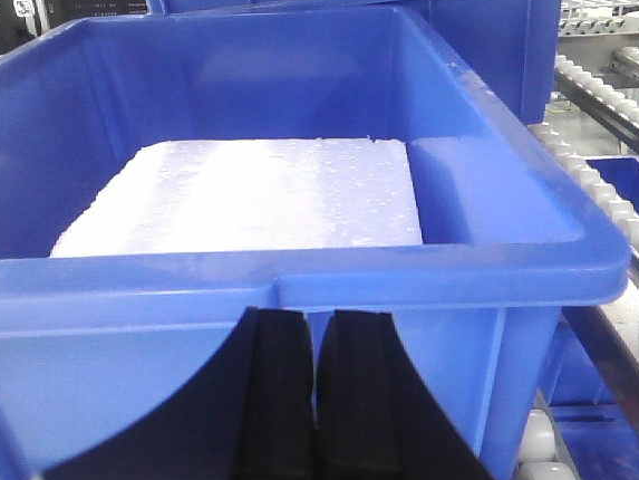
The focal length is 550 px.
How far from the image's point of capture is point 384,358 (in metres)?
0.10

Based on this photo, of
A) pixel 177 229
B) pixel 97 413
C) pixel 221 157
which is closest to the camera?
pixel 97 413

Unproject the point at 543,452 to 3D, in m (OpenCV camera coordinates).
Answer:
(0.117, 0.111, 0.299)

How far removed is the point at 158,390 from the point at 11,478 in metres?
0.09

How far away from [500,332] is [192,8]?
0.55 meters

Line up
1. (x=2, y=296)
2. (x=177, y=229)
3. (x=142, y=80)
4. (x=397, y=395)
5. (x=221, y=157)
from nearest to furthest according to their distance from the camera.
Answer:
1. (x=397, y=395)
2. (x=2, y=296)
3. (x=177, y=229)
4. (x=221, y=157)
5. (x=142, y=80)

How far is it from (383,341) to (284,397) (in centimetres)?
2.5

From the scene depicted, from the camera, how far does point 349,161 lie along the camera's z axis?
46.3 cm

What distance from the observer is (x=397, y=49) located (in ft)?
1.77

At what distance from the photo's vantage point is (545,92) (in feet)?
2.09

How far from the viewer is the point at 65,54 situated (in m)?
0.49

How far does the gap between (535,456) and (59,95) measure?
447mm

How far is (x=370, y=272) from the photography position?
16.4 centimetres

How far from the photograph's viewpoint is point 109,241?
1.200ft

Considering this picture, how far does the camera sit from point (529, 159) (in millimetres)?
234

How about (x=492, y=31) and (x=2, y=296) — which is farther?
(x=492, y=31)

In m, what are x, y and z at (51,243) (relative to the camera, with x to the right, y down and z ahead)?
(-0.212, 0.003, 0.434)

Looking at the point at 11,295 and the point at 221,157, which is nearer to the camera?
the point at 11,295

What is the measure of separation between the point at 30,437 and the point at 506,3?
1.907 ft

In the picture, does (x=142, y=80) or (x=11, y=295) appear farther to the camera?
(x=142, y=80)

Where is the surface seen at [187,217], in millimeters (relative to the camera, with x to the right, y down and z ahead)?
(-93, -16, 388)

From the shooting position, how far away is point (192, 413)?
78 millimetres

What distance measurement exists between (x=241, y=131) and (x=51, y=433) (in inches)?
17.35
